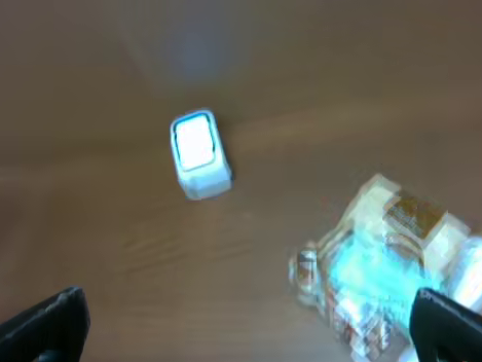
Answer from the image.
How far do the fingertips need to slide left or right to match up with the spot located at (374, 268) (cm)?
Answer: right 16.2 centimetres
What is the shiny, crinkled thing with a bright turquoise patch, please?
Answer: It looks like a clear plastic wrapper or bag, though it is too blurry to be certain.
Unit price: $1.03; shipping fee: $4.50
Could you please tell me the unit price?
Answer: The unit price is $1.03.
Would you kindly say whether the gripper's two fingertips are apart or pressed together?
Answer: Apart, gripper open
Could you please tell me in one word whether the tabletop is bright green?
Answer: Brown.
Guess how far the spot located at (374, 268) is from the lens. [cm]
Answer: 42.9 centimetres
